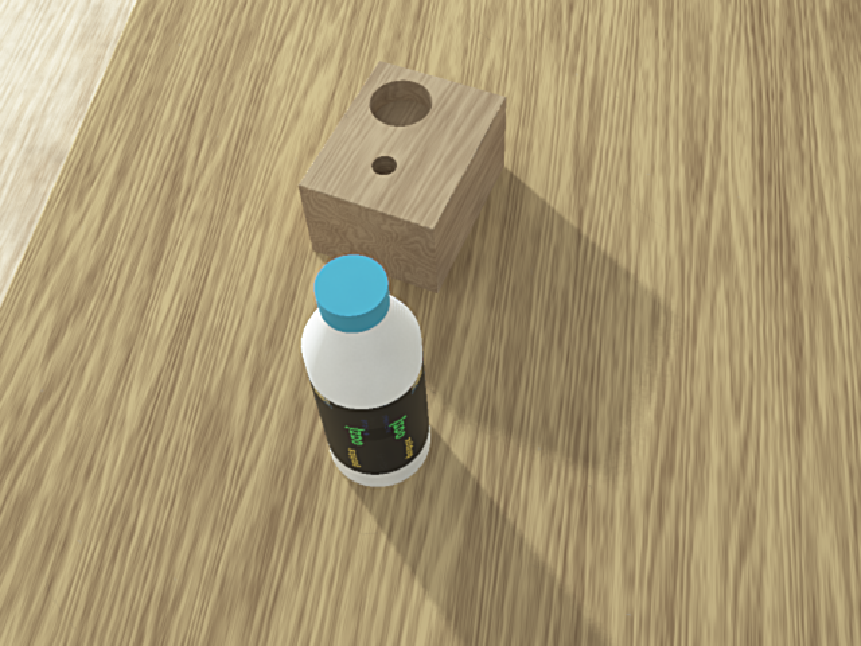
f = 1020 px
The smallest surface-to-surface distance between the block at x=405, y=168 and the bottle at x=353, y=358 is 7.0 centimetres.
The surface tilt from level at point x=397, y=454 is 90 degrees.
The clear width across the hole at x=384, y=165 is 1.4 centimetres.
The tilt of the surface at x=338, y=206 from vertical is 1 degree.
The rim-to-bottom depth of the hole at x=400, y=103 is 1.6 centimetres.
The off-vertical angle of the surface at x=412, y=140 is 90 degrees.
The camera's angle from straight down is 32 degrees.
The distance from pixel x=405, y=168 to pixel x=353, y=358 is 16.3 centimetres.
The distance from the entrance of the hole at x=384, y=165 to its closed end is 1.3 centimetres.
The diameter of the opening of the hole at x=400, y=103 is 3.6 centimetres.
